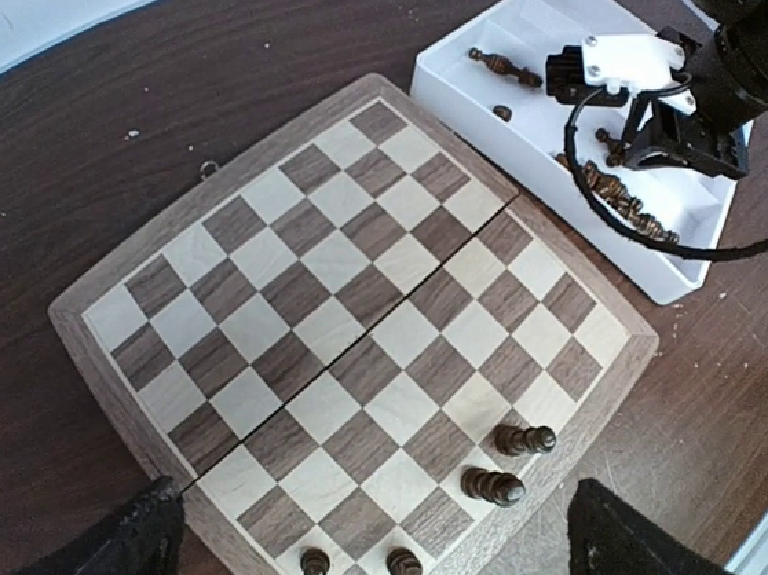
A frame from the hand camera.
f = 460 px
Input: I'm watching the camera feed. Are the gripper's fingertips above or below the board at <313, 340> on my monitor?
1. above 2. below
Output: 2.
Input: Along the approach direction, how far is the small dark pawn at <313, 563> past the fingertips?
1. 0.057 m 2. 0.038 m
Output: 1.
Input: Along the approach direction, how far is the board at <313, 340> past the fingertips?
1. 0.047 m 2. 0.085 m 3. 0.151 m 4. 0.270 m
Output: 3.
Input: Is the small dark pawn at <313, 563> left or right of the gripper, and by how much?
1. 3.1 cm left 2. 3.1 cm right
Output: 1.
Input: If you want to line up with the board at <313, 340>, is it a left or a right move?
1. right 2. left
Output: 2.
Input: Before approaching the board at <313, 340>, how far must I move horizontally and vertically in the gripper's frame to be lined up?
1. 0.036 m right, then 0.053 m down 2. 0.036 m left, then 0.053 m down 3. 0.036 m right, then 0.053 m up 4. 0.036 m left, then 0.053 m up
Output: 2.
